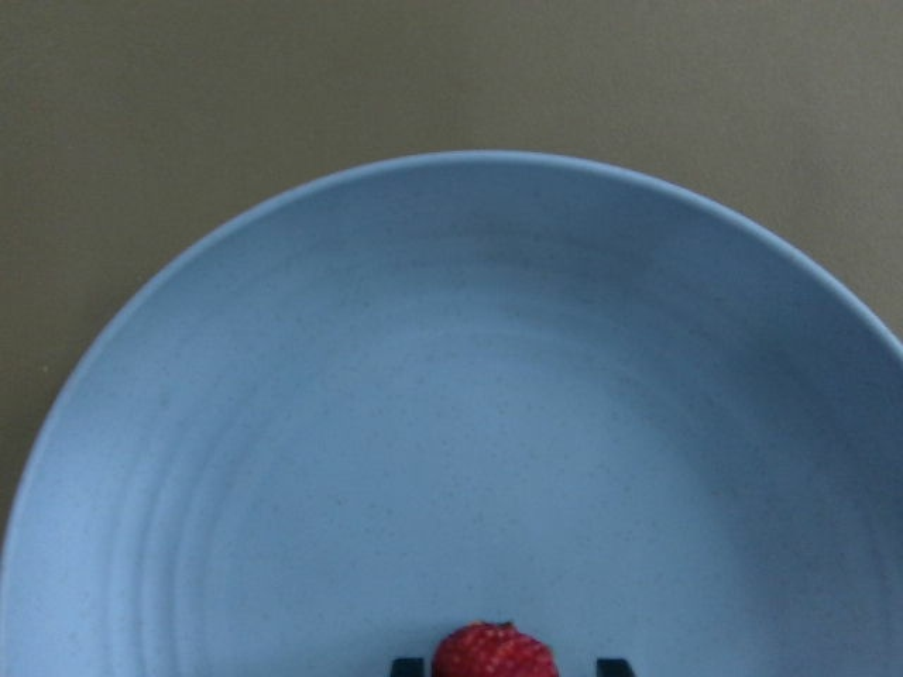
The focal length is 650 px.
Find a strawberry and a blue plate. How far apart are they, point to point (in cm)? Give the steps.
Strawberry: pixel (481, 649), depth: about 15.4 cm
Blue plate: pixel (443, 391), depth: about 16.7 cm
Offset across the image: about 6.1 cm
Depth offset = 16.7 - 15.4 = 1.3 cm
Distance = sqrt(offset across the image^2 + depth offset^2) = sqrt(6.1^2 + 1.3^2) = 6.2 cm
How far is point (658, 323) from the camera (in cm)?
15.8
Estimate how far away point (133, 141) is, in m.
0.185
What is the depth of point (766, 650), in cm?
15.6
